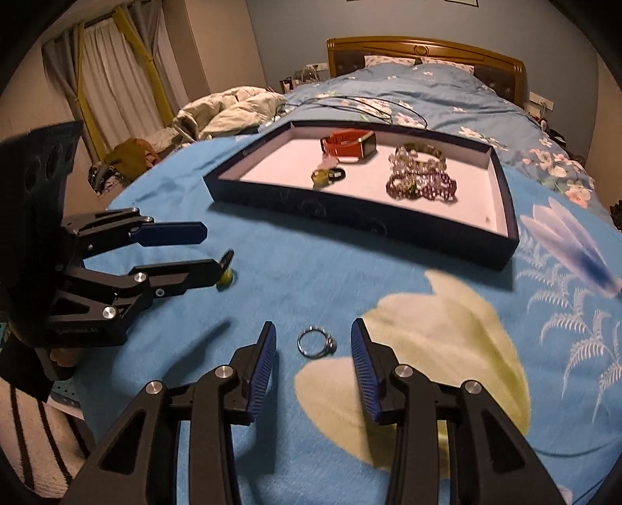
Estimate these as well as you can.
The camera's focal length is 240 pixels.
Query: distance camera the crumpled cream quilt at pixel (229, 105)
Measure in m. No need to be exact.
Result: Its depth is about 0.77m.
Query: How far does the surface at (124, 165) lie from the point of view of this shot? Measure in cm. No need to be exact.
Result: I'd estimate 137cm.
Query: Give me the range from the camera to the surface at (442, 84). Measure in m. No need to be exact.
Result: I'd estimate 0.95m.
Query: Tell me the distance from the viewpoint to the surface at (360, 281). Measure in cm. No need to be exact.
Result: I'd say 15cm.
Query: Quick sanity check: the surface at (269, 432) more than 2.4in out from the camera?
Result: Yes
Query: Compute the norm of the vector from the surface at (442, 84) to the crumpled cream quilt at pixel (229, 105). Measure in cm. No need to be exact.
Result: Looks like 122cm.
